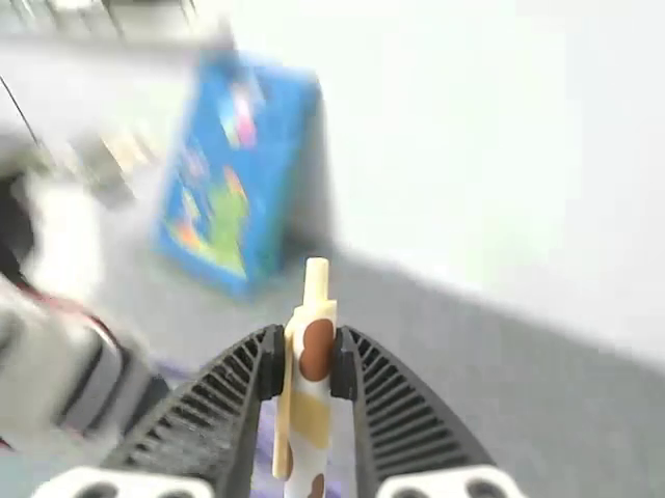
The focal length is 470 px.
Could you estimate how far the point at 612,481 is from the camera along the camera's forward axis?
0.357 m

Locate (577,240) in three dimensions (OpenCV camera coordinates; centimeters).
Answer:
(22.9, -0.9, 45.9)

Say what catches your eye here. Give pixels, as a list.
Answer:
- spotted pen [314, 288]

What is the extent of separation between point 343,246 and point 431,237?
134mm

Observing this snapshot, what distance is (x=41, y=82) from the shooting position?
901 mm

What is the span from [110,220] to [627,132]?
70.2 cm

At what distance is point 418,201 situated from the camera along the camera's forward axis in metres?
0.541

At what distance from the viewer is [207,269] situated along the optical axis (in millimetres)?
600

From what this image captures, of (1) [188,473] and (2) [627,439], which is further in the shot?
(2) [627,439]

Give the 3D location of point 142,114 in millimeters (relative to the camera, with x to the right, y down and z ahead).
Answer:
(-325, -220, 765)

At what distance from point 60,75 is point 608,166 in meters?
0.892

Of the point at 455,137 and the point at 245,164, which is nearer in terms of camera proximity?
the point at 455,137

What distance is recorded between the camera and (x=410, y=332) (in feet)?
1.644

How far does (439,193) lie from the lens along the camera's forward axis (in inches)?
20.51

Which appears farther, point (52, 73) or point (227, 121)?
point (52, 73)

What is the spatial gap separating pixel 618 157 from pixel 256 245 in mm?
386

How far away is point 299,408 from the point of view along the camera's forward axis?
0.400 feet

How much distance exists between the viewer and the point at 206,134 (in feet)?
1.969
